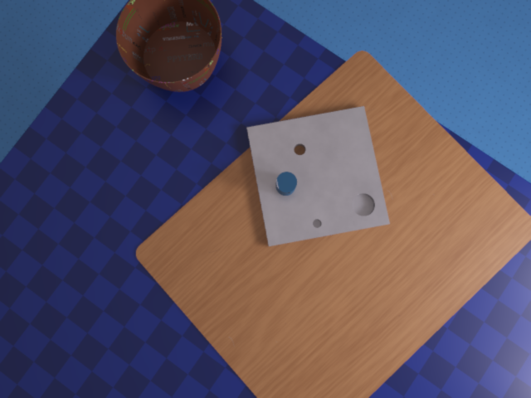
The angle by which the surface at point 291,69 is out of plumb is 90 degrees.
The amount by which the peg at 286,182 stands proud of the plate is 0.040 m.
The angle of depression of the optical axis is 83 degrees.
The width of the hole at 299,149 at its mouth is 0.019 m.
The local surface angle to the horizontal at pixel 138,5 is 82 degrees.
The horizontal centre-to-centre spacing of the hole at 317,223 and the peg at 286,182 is 0.076 m.
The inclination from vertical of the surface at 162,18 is 17 degrees.
